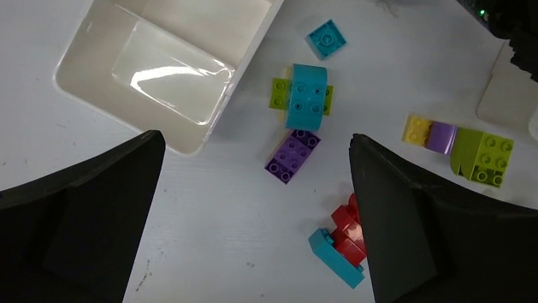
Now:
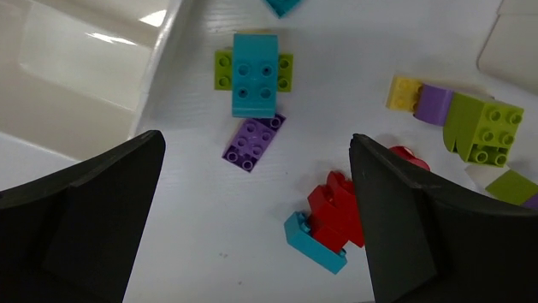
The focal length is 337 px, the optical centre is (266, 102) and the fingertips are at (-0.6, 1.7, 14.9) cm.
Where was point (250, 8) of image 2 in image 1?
[299, 50]
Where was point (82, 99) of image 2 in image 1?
[160, 109]
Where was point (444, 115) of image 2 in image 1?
[450, 146]
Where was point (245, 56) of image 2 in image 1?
[303, 78]
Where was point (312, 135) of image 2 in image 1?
[340, 158]
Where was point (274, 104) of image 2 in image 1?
[320, 119]
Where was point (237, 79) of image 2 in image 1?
[295, 95]
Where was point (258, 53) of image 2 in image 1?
[312, 77]
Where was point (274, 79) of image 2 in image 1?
[323, 98]
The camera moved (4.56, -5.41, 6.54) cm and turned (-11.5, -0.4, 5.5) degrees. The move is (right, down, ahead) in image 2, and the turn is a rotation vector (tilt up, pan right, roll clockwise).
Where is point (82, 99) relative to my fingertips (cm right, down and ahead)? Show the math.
Same point in image 1: (160, 109)
Lens distortion: small
With the camera's turn undone = (160, 109) rotated by (11.5, 0.4, -5.5) degrees = (159, 51)
Shift in x = 159 - 82 = 77 px
Pixels from centre = 159 - 266 = -107 px
Depth = (focal length * move right - pixels from centre * move ahead) / shift = (337 * 4.56 - (-107) * 6.54) / 77 = (1536.72 - (-699.78)) / 77 = 2236.5 / 77 = 29.0 cm
Right of the camera = (x - centre x) * depth / focal length = (82 - 266) * 29.0 / 337 = -15.8 cm
Down from the camera = (y - centre y) * depth / focal length = (99 - 102) * 29.0 / 337 = -0.3 cm
Offset = (right, down, depth) - fingertips = (-15.8, -0.3, 29.0) - (-0.6, 1.7, 14.9) = (-15.2, -2.0, 14.1) cm
If I closed now, would that point be between the fingertips? no
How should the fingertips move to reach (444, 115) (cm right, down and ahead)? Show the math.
Same point in image 1: (450, 146)
Lens distortion: small
With the camera's turn undone = (450, 146) rotated by (11.5, 0.4, -5.5) degrees = (453, 60)
Shift in y = 60 - 115 = -55 px
Pixels from centre = 60 - 102 = -42 px
Depth = (focal length * move down - pixels from centre * move ahead) / shift = (337 * (-5.41) - (-42) * 6.54) / (-55) = (-1823.17 - (-274.68)) / (-55) = -1548.49 / (-55) = 28.2 cm
Right of the camera ~ 15.1 cm
Down from the camera ~ 1.1 cm
Offset = (right, down, depth) - fingertips = (15.1, 1.1, 28.2) - (-0.6, 1.7, 14.9) = (15.7, -0.6, 13.3) cm
If I closed now, would that point be between the fingertips? no
